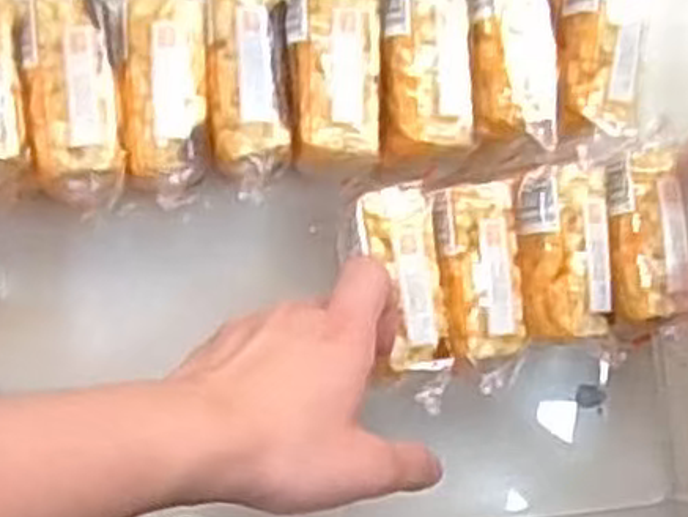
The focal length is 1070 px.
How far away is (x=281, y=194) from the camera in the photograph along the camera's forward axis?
50.6 centimetres

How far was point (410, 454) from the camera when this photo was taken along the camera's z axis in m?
0.394

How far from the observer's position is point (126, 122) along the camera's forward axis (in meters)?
0.456

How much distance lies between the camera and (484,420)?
0.513 metres

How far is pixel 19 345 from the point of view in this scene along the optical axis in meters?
0.489

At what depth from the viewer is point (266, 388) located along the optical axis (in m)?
0.365

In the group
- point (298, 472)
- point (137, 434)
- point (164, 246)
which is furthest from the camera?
point (164, 246)

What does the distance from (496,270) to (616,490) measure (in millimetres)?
135

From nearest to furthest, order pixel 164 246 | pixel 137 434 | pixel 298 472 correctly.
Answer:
pixel 137 434 → pixel 298 472 → pixel 164 246

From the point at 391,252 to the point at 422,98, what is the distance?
0.068 meters

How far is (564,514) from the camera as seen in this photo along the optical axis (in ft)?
1.646

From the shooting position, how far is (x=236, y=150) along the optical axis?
1.501 feet

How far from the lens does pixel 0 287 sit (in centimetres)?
49.0

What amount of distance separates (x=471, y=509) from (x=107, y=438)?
0.862 ft

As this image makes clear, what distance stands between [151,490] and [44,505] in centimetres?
4.2

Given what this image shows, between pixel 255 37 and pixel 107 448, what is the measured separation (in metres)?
0.223

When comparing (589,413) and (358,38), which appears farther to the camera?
(589,413)

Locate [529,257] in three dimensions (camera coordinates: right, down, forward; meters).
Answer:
(0.081, 0.000, 0.466)

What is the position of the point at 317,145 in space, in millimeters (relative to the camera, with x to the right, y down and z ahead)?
(-11, -46, 453)

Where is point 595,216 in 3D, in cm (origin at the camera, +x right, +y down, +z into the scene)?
(11.0, -1.8, 46.6)

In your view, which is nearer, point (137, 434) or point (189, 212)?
point (137, 434)

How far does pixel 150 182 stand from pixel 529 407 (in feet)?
0.678

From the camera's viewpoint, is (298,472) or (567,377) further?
(567,377)
